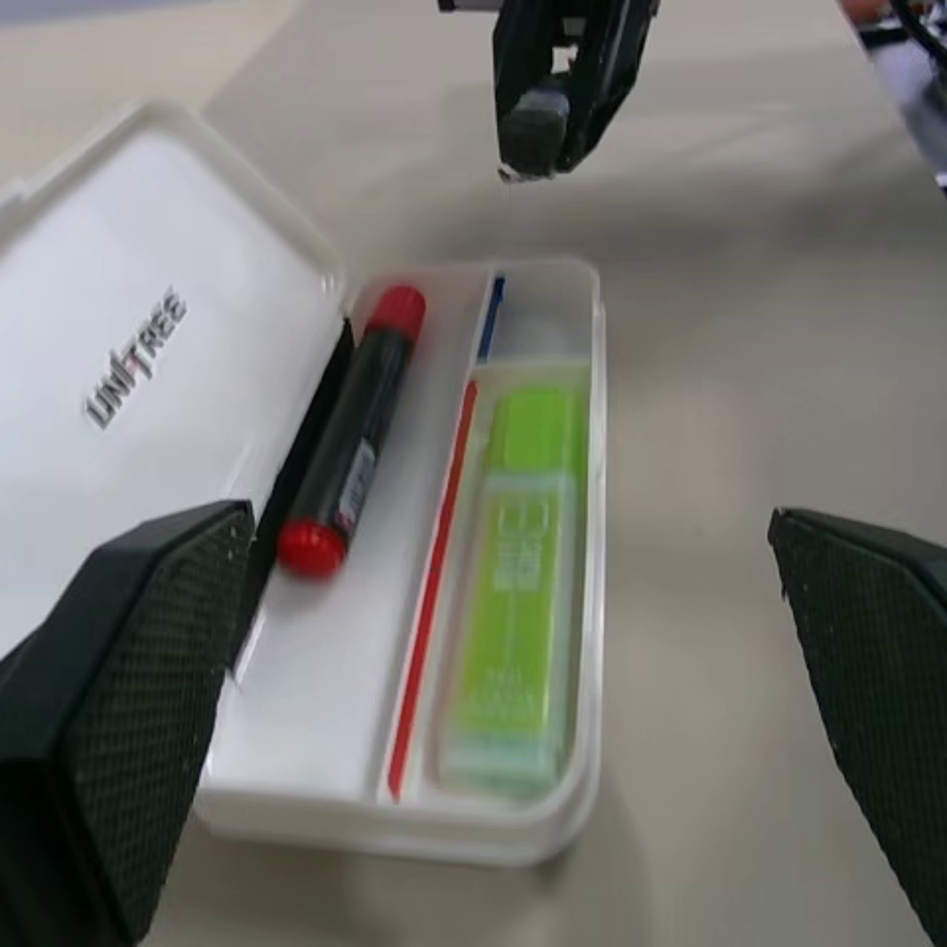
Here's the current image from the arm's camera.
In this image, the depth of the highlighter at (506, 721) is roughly 15.3 centimetres.
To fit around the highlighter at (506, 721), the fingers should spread 2.3 centimetres.
